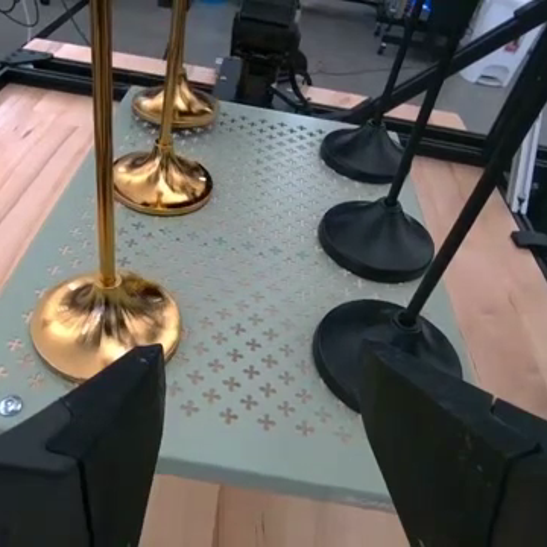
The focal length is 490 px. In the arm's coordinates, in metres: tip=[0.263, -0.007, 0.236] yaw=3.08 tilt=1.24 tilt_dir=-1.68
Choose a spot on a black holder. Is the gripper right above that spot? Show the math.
Black holder: pixel (376, 240)
Where the gripper would land: below the picture
Error right in the picture ≈ 0.089 m
Error up in the picture ≈ 0.161 m
Picture right, in the arm's axes = (cos(yaw), sin(yaw)) = (cos(3.08), sin(3.08)) = (-0.998, 0.062)
Picture up, in the arm's axes = (-sin(yaw), cos(yaw)) = (-0.062, -0.998)
Move = error right · picture right + error up · picture up = 0.089 · (-0.998, 0.062) + 0.161 · (-0.062, -0.998) = (-0.099, -0.155) m
New position = tip + move = (0.263, -0.007) + (-0.099, -0.155) = (0.164, -0.162) m
Distance to move = √((-0.099)² + (-0.155)²) = 0.184 m
Lined up (within 0.02 m)? 0.184 ≥ 0.02, so no
